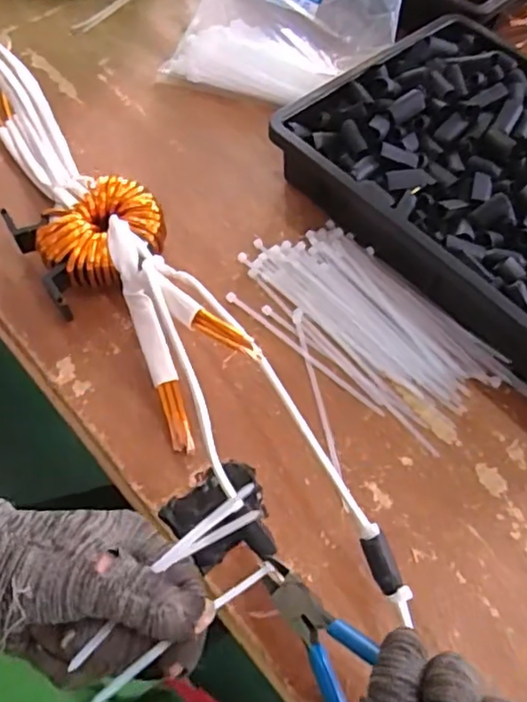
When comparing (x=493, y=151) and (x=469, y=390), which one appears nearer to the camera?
(x=469, y=390)

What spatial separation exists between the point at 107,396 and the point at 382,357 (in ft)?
0.658

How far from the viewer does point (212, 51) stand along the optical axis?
573 millimetres

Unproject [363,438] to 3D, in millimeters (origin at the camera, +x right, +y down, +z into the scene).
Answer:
(69, 60, 421)

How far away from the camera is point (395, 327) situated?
0.459 metres

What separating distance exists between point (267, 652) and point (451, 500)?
15.0cm

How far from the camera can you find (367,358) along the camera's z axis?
0.449m

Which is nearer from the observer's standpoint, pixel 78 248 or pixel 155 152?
pixel 78 248

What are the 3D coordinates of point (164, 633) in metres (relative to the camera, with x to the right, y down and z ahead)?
(-0.045, 0.127, 0.281)

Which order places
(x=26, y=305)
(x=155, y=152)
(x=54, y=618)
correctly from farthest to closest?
1. (x=155, y=152)
2. (x=26, y=305)
3. (x=54, y=618)

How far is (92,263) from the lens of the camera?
0.440 m

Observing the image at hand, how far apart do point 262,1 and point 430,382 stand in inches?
16.26

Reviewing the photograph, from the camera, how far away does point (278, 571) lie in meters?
0.345

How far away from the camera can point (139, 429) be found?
16.24 inches

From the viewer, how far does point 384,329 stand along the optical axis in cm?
45.8

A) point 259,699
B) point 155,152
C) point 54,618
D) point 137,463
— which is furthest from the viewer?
point 259,699

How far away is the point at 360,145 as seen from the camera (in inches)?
18.66

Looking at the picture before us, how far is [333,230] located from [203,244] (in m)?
0.109

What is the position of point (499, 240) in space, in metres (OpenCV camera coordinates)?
(0.181, -0.085, 0.458)

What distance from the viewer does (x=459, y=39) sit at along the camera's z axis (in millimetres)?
537

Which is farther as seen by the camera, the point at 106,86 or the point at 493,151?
the point at 106,86

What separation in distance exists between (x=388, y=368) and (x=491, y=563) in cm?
14.3

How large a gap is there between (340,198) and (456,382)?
0.547 feet
